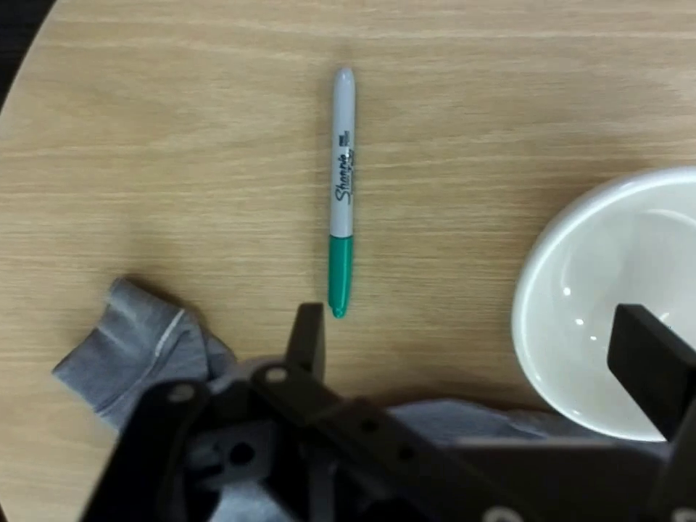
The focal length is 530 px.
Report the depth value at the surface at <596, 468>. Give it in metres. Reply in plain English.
The surface at <596, 468> has a depth from the camera of 0.088 m.

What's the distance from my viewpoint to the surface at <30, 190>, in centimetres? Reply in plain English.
The surface at <30, 190> is at a depth of 31.5 cm.

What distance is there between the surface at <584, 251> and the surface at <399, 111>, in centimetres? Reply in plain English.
Taking depth into account, the surface at <584, 251> and the surface at <399, 111> are 12.4 cm apart.

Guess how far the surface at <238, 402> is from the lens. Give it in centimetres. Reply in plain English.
From where the picture was taken, the surface at <238, 402> is about 11.4 cm away.

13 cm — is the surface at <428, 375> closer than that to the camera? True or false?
false

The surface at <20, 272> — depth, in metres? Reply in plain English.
From where the picture was taken, the surface at <20, 272> is about 0.336 m away.

